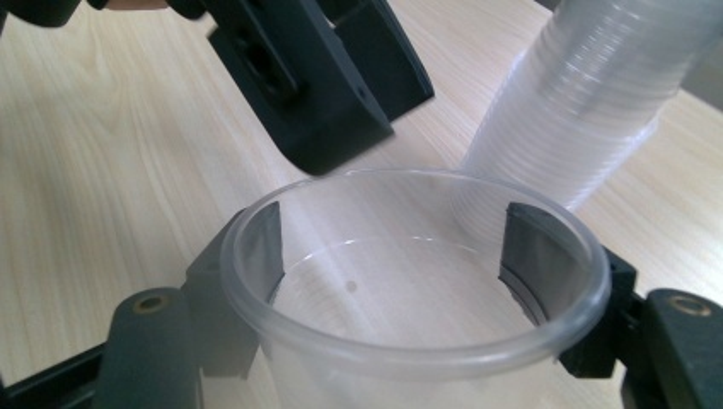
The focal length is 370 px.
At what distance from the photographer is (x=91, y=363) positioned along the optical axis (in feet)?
0.207

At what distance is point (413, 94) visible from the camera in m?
0.132

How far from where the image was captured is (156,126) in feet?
0.814

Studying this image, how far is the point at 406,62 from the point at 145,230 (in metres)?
0.162

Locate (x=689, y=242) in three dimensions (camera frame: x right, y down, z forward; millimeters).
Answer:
(227, 27, 254)

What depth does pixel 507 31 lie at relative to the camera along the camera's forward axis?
0.428m

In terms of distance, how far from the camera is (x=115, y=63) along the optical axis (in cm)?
28.6

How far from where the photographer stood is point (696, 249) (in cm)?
25.1

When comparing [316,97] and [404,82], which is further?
[404,82]

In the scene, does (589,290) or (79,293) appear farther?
(79,293)

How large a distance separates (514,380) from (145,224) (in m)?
0.199

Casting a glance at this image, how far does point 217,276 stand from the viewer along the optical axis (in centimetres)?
7.6

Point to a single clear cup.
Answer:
(410, 282)

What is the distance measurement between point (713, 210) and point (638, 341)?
30.4cm

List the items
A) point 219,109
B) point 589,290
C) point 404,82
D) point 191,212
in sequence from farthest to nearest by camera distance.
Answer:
point 219,109 → point 191,212 → point 404,82 → point 589,290

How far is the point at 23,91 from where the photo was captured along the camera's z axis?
25.2 centimetres

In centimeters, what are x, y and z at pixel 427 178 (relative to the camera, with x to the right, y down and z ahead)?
(2.7, -1.0, 14.9)

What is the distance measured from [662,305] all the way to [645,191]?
0.273 metres
